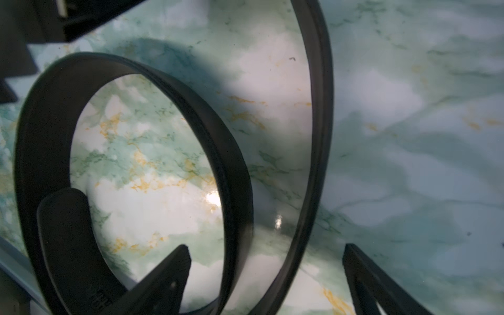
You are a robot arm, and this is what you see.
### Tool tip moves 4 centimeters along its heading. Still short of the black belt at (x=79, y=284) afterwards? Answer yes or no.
no

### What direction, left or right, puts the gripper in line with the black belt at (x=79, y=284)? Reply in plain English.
Horizontally, the black belt at (x=79, y=284) is offset from the gripper to the left.

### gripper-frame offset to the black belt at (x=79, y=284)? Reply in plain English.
In the end effector's own frame, reaching the black belt at (x=79, y=284) takes a move of 16.1 centimeters to the left, 7.8 centimeters down and 2.7 centimeters forward.

